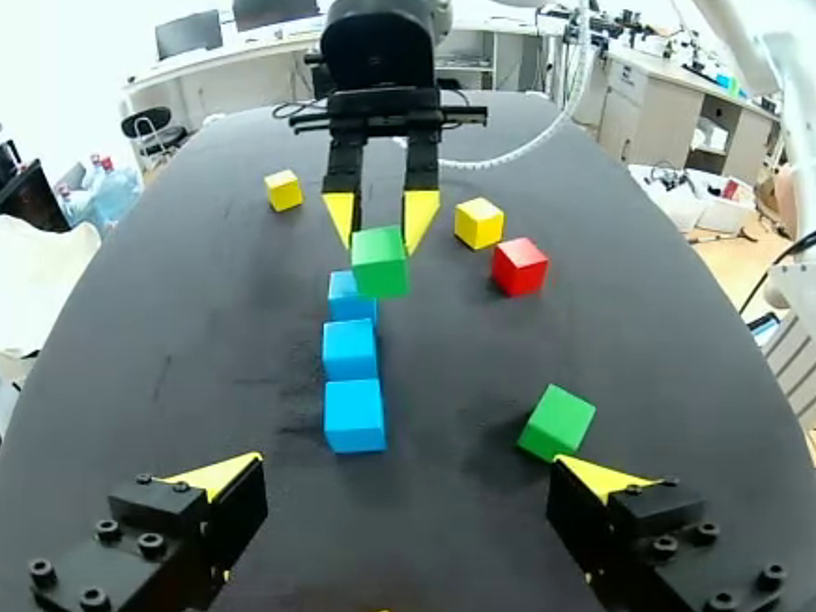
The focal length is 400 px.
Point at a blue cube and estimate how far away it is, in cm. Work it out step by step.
Position in the image: (352, 401)
Opposite edges: (354, 380), (354, 451)
Apparent size = 451 − 380 = 71 px
Physical size ≈ 4.0 cm
Depth = focal length × physical size ÷ apparent size = 400 × 4.0 ÷ 71 = 22.5 cm
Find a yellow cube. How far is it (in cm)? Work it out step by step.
Position in the image: (476, 219)
Opposite edges: (455, 223), (504, 223)
Apparent size = 504 − 455 = 49 px
Physical size ≈ 4.2 cm
Depth = focal length × physical size ÷ apparent size = 400 × 4.2 ÷ 49 = 34.3 cm
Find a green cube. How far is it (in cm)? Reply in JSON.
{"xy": [560, 422], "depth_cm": 19.5}
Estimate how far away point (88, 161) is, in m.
1.569
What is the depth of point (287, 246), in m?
0.352
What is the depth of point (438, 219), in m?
0.371
